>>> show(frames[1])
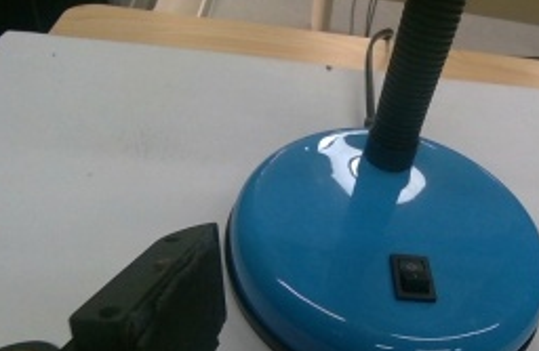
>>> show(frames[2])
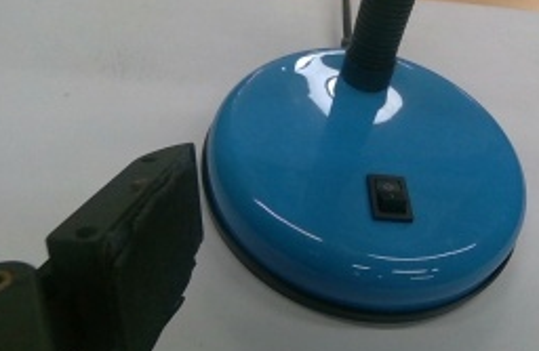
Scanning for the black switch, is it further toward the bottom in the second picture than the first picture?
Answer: no
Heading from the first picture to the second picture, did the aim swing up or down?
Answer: down
